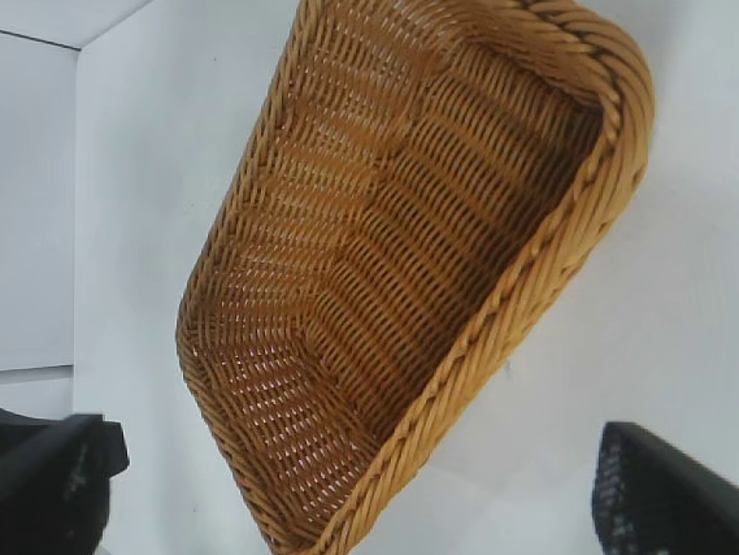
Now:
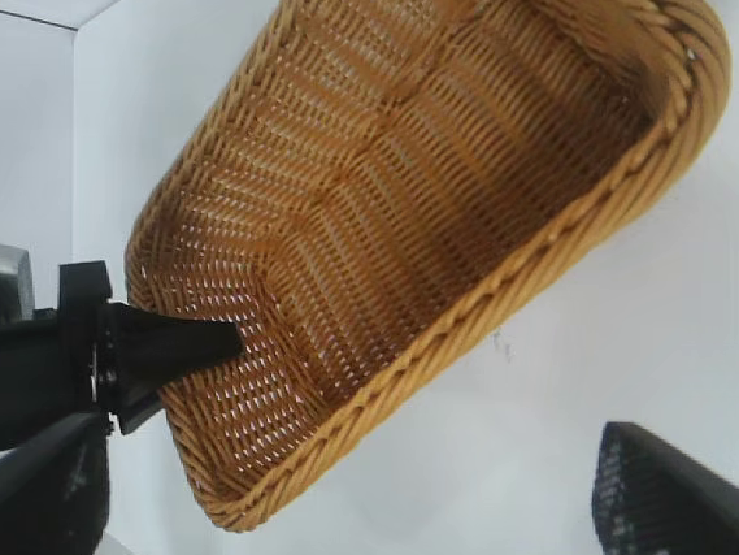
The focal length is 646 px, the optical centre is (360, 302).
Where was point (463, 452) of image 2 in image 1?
[471, 475]
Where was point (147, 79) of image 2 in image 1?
[150, 100]
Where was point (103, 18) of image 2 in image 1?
[106, 40]
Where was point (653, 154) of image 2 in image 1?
moved
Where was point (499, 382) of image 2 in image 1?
[507, 404]
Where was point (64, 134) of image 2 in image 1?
[67, 154]
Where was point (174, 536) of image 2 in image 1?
out of view
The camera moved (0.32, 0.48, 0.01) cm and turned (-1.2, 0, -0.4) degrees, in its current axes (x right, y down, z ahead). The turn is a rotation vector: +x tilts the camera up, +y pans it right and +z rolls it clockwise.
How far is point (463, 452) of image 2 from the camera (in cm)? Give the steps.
In image 1: (471, 475)
Lens distortion: small
Corrected for the turn = (471, 475) rotated by (1.2, 0, 0.4) degrees = (469, 461)
Shift in y = 461 - 452 = 9 px, too small to triangulate
Depth ≈ 33.9 cm
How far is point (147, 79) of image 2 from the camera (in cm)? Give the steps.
In image 1: (150, 100)
Lens distortion: small
Corrected for the turn = (150, 100) rotated by (1.2, 0, 0.4) degrees = (150, 84)
Shift in y = 84 - 79 = 5 px, too small to triangulate
Depth ≈ 63.0 cm
